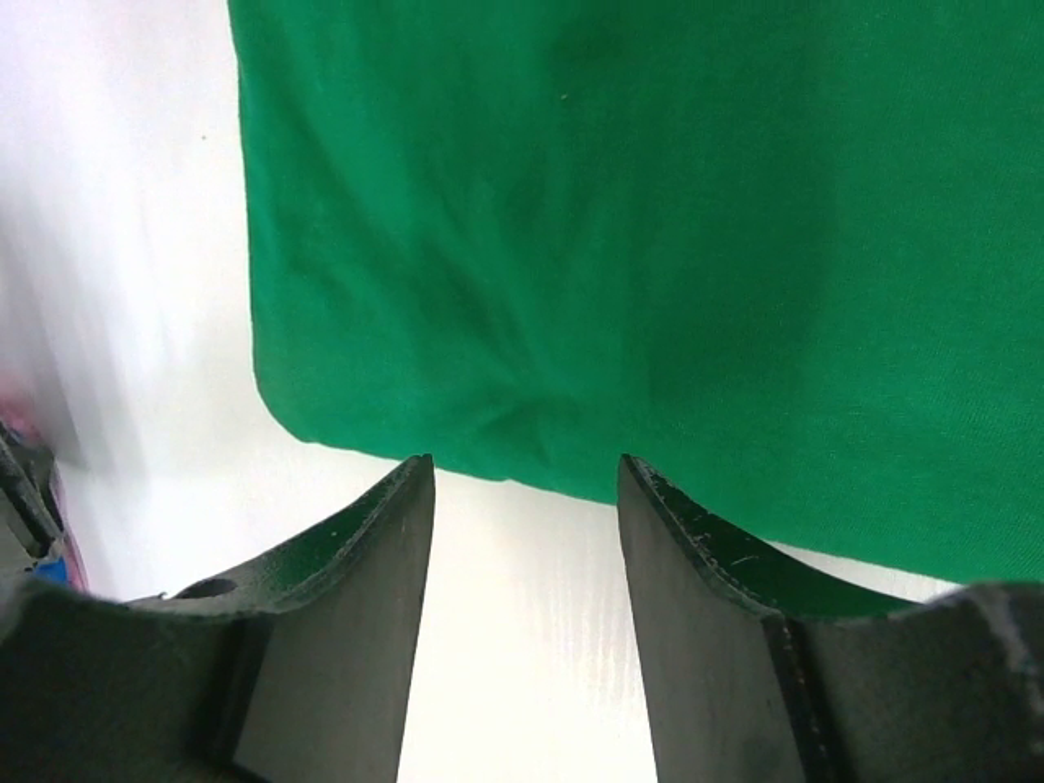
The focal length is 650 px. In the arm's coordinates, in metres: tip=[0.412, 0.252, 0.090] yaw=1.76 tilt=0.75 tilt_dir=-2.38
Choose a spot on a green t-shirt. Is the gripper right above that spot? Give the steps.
Green t-shirt: pixel (720, 240)
Going straight down, the gripper lands at: (584, 409)
Offset right in the picture ≈ 0.036 m
Offset up in the picture ≈ 0.047 m
Picture right, in the arm's axes = (cos(yaw), sin(yaw)) = (cos(1.76), sin(1.76)) = (-0.188, 0.982)
Picture up, in the arm's axes = (-sin(yaw), cos(yaw)) = (-0.982, -0.188)
Move = offset right * picture right + offset up * picture up = 0.036 * (-0.188, 0.982) + 0.047 * (-0.982, -0.188) = (-0.053, 0.027) m
Target = tip + move = (0.412, 0.252) + (-0.053, 0.027) = (0.359, 0.279) m
Distance to move = sqrt((-0.053)^2 + 0.027^2) = 0.059 m
Lined up (within 0.02 m)? 0.059 >= 0.02, so no
